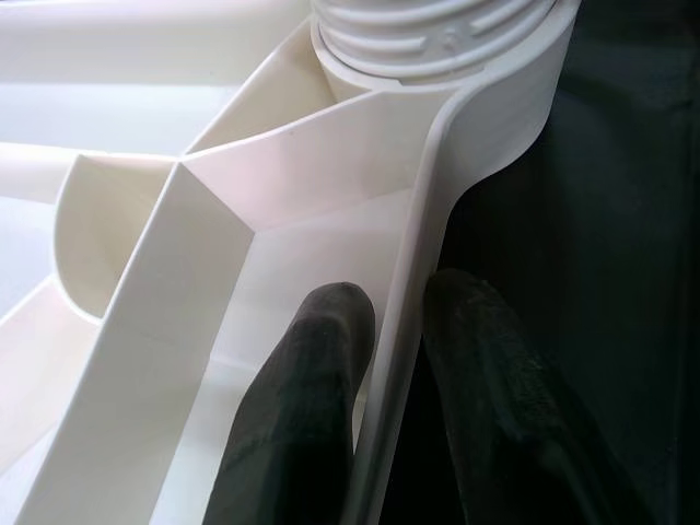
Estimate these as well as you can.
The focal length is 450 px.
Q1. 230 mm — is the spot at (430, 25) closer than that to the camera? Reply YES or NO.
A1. YES

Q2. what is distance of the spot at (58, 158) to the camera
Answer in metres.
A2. 0.162 m

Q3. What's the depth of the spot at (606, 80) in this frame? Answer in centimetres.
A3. 14.7 cm

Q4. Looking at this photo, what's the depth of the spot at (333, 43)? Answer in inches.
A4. 4.4 in

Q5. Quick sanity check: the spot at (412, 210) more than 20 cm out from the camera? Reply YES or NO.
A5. NO

